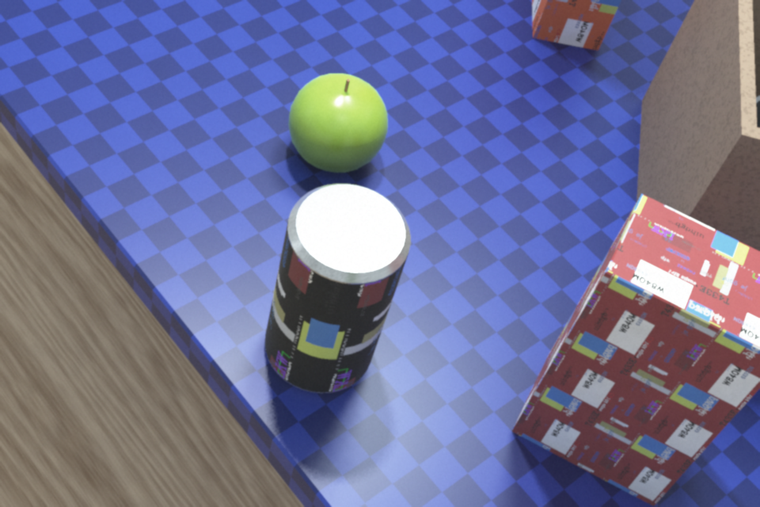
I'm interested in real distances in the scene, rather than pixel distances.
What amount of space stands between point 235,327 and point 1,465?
0.738 metres

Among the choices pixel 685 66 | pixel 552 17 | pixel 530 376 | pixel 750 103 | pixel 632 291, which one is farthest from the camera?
pixel 552 17

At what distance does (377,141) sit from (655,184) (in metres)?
0.194

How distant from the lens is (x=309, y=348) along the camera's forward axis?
0.638 m

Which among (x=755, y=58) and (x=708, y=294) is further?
(x=755, y=58)

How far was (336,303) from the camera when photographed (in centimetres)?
59.9

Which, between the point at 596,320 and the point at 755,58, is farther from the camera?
the point at 755,58

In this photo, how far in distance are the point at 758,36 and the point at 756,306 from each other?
0.318 meters

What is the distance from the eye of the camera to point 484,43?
2.923ft

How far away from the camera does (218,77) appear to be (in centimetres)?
81.7

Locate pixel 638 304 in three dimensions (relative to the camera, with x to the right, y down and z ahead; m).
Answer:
(0.127, 0.025, 0.562)

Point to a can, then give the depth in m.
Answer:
(335, 286), 0.588 m

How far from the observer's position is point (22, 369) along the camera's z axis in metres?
1.392

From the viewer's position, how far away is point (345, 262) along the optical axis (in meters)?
0.587

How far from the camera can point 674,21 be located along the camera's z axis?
951 mm

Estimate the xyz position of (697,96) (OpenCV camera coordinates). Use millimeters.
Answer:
(204, -101, 737)

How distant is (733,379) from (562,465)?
0.477ft

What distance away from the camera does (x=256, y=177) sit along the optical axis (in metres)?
0.769
